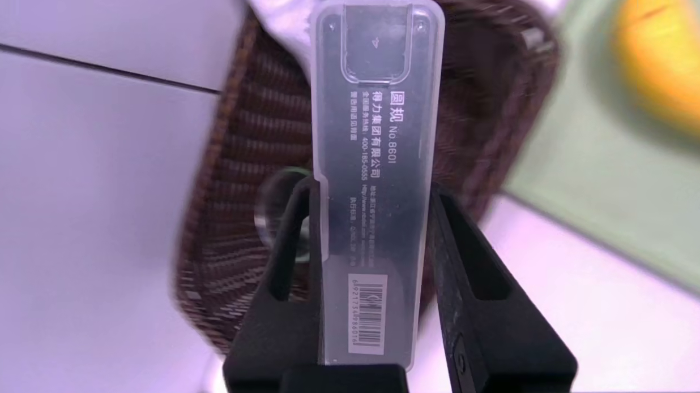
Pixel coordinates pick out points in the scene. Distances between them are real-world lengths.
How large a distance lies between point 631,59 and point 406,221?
0.164 meters

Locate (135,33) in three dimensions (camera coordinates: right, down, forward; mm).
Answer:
(-122, -93, 207)

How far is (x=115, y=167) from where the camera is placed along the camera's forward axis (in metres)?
0.238

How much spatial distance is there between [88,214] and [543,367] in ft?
0.893

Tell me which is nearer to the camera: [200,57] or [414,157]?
[414,157]

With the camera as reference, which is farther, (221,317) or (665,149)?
(221,317)

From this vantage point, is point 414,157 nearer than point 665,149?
Yes

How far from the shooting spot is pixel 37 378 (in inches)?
10.77

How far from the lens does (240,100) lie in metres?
0.268

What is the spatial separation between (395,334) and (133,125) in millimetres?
205

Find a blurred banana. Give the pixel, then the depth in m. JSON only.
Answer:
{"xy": [664, 69], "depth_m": 0.189}

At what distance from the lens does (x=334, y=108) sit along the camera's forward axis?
0.448 ft

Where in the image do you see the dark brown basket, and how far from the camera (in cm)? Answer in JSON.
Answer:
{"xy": [245, 164], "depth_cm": 30.0}

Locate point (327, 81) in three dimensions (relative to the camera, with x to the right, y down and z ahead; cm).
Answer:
(-0.8, -4.2, 13.3)

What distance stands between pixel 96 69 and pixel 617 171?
0.316m

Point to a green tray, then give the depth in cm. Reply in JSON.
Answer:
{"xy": [585, 182], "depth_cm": 23.9}

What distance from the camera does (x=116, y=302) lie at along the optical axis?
297 millimetres

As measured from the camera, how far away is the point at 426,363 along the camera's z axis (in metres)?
0.309

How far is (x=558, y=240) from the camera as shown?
25.2cm

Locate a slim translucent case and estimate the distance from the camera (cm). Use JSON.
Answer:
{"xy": [375, 182], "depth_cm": 14.5}

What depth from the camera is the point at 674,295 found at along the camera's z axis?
220 millimetres
